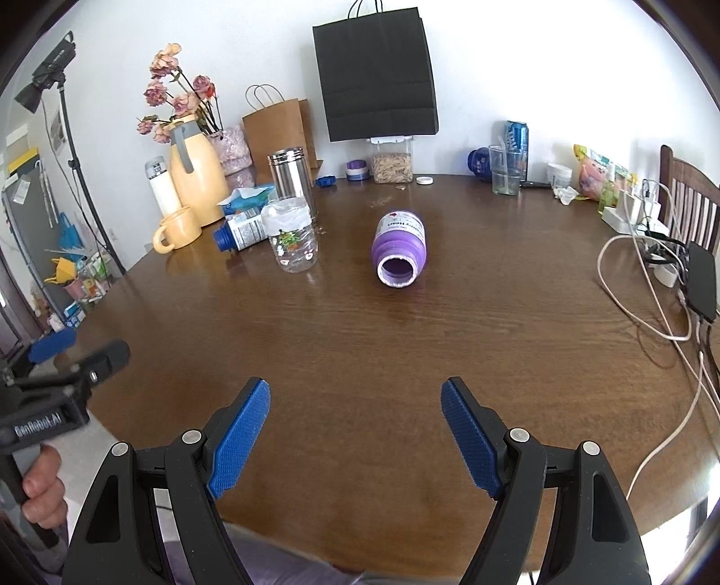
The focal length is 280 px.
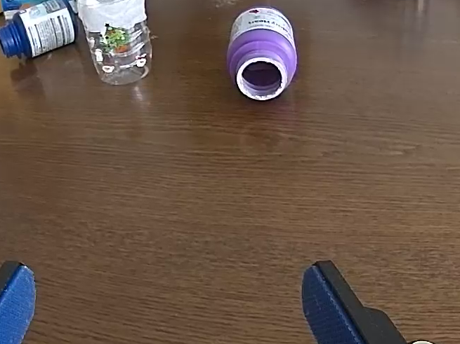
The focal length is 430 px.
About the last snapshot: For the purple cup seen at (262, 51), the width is 5.9 centimeters.
